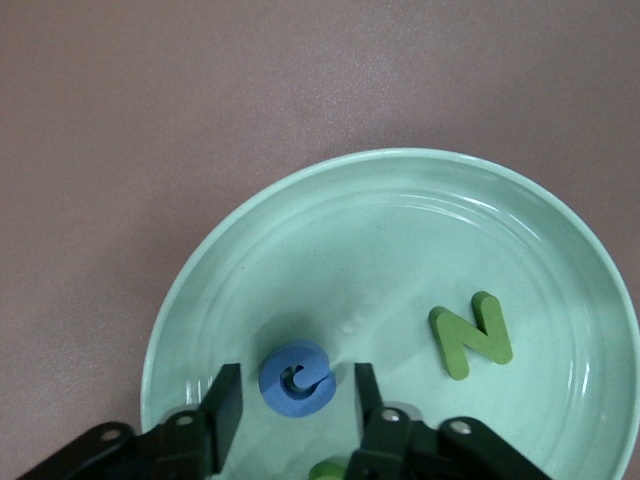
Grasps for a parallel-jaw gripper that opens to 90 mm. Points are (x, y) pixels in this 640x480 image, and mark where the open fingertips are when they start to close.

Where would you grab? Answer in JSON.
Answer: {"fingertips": [[235, 376], [358, 377]]}

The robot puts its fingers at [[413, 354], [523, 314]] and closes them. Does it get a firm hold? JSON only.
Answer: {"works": true}

